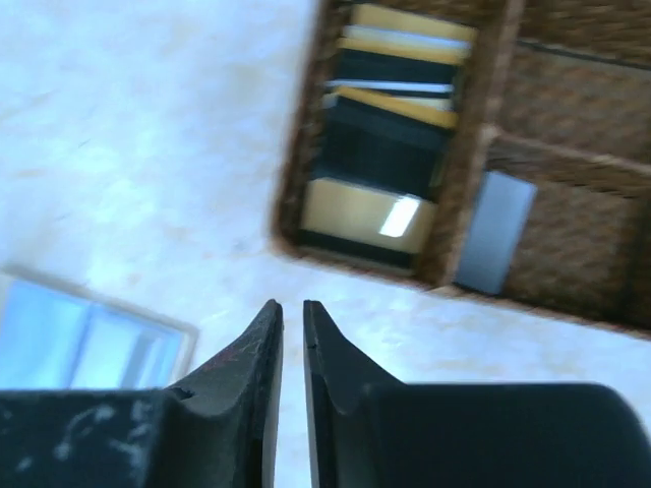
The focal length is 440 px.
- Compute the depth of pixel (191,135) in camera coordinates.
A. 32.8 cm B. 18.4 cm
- A. 32.8 cm
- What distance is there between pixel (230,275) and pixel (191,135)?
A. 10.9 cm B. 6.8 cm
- A. 10.9 cm
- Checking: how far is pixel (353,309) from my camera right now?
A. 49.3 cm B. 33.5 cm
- B. 33.5 cm
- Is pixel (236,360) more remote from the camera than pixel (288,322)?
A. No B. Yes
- A. No
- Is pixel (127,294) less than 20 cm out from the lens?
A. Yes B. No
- B. No
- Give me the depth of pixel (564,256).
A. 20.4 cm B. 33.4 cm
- B. 33.4 cm
